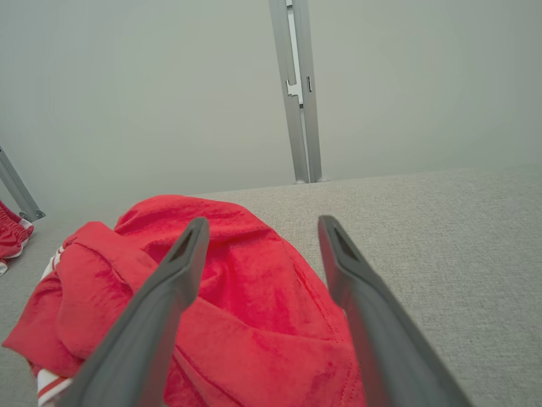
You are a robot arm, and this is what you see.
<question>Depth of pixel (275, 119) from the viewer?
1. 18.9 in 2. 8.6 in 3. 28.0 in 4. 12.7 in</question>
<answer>3.</answer>
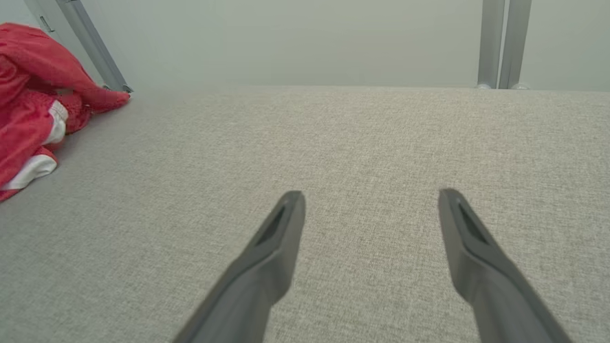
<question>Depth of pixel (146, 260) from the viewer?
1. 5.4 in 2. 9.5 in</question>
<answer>2.</answer>
